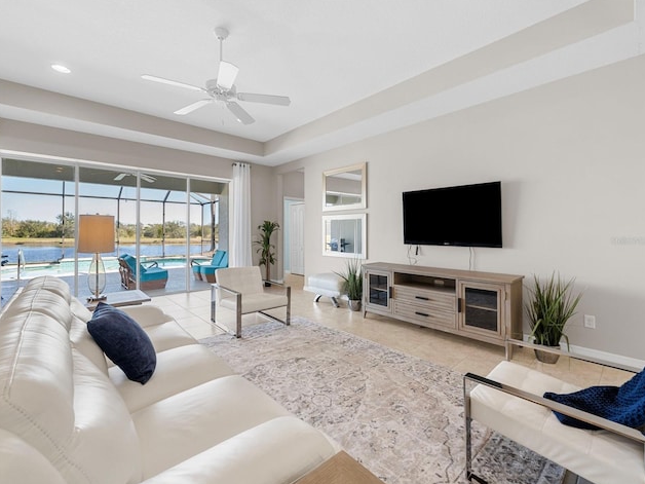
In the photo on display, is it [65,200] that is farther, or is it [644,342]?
[65,200]

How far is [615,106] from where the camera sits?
272 cm

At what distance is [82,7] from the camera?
2.40 metres

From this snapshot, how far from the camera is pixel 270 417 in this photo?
1294mm

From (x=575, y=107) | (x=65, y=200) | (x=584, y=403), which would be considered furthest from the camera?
(x=65, y=200)

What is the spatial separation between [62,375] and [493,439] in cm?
217

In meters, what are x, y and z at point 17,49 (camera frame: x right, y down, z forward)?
(-3.06, -1.93, 2.93)

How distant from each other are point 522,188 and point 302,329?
304 cm

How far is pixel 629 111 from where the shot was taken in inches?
105

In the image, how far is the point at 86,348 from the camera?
56.3 inches

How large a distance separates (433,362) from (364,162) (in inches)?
128

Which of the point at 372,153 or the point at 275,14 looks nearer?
the point at 275,14

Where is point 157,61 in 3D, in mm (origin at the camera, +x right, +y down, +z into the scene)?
(-1774, -1947, 3145)

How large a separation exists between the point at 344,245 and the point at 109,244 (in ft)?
11.5

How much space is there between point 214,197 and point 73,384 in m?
5.85

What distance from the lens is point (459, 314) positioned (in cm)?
326

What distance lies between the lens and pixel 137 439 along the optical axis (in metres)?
1.02

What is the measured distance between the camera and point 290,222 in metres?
8.70

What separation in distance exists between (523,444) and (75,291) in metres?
6.14

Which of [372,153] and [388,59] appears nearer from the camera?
[388,59]

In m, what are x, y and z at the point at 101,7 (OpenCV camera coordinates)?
(-1.82, -1.93, 2.40)

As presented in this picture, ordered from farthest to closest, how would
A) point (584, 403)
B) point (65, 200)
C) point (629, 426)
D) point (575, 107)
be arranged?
point (65, 200)
point (575, 107)
point (584, 403)
point (629, 426)

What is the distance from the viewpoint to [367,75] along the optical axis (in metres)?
3.44
